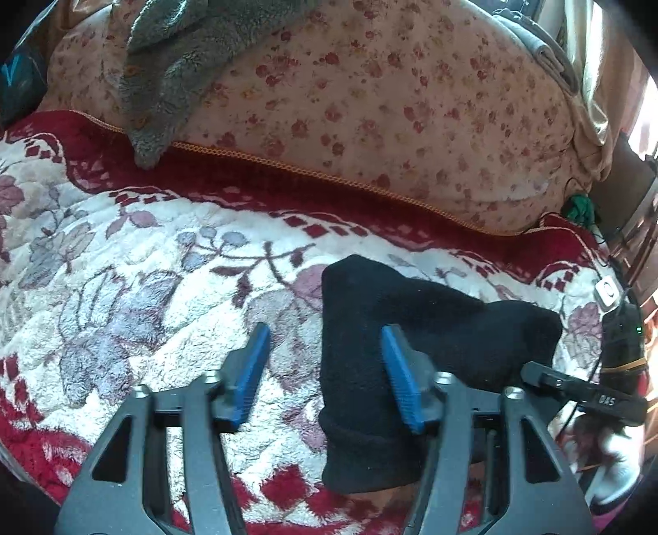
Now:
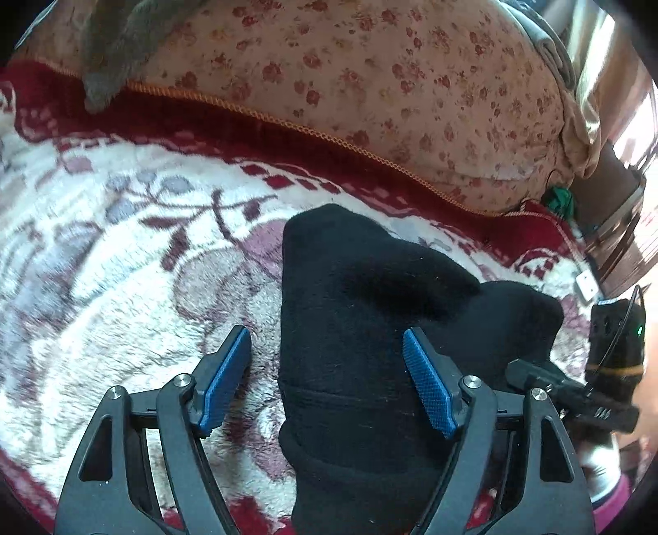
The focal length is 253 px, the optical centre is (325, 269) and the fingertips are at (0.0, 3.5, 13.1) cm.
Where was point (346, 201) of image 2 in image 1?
[372, 242]
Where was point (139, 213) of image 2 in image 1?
[208, 264]
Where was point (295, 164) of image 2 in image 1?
[328, 212]
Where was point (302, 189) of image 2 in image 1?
[335, 235]
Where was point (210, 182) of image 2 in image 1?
[261, 235]
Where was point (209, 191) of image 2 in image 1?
[261, 243]
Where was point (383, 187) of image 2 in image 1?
[406, 224]
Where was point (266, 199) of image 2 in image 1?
[307, 248]
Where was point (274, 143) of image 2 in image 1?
[309, 194]
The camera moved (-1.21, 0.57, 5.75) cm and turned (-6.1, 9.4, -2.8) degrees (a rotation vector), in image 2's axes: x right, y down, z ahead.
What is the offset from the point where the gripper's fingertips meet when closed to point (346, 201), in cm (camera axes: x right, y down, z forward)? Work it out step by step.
In image 1: (372, 242)
Lens distortion: too large to triangulate
Depth: about 26.5 cm
Right of the camera: about 2.2 cm
Down from the camera: about -7.4 cm
Offset = (right, down, depth) - fingertips = (2.2, -7.4, 26.5) - (0.0, 3.5, 13.1) = (2.2, -10.9, 13.4) cm
Between the fingers? no
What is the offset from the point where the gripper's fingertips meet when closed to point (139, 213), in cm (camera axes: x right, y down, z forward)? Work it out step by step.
In image 1: (208, 264)
Lens distortion: too large to triangulate
Depth: about 13.8 cm
Right of the camera: about -13.0 cm
Down from the camera: about -3.9 cm
Offset = (right, down, depth) - fingertips = (-13.0, -3.9, 13.8) - (0.0, 3.5, 13.1) = (-13.0, -7.4, 0.7) cm
Between the fingers? no
